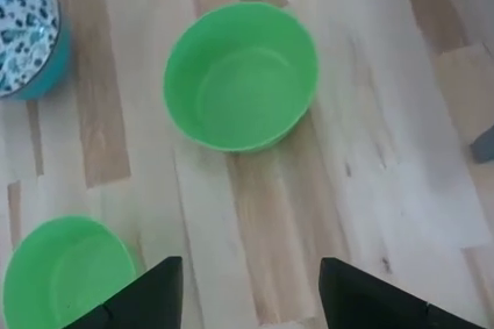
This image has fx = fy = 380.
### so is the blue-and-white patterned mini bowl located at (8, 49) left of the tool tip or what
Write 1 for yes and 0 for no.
1

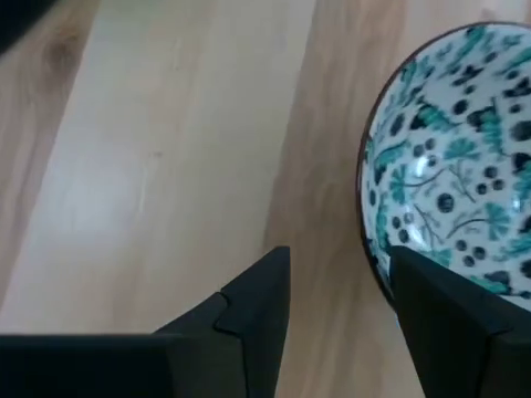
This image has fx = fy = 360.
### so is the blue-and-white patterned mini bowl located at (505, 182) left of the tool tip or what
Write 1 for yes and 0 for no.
0

